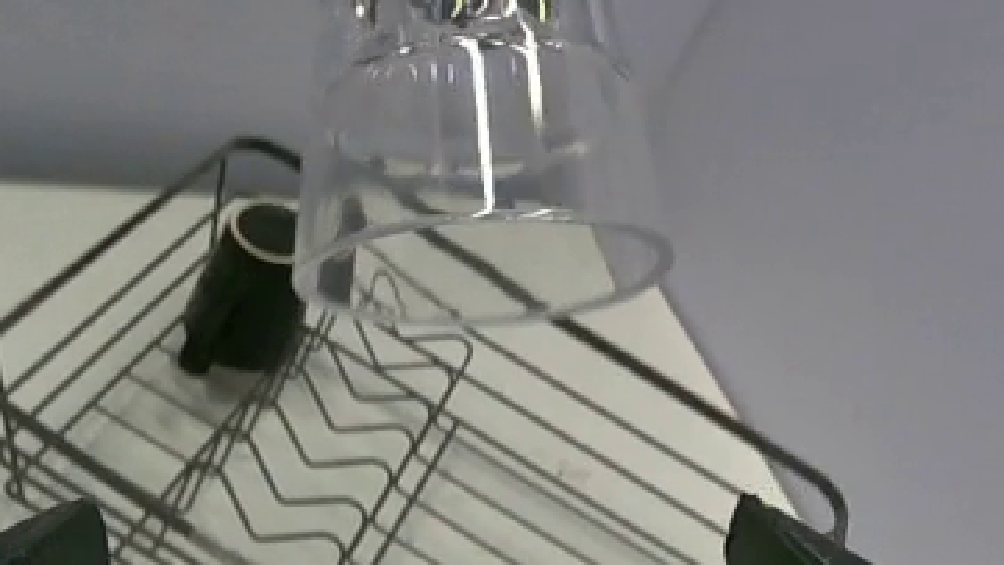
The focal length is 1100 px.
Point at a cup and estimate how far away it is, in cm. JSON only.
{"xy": [246, 313], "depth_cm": 59.7}
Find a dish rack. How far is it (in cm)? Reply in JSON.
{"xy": [463, 530], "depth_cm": 63.7}
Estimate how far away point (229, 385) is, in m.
0.636
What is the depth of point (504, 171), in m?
0.160
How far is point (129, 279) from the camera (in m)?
0.672
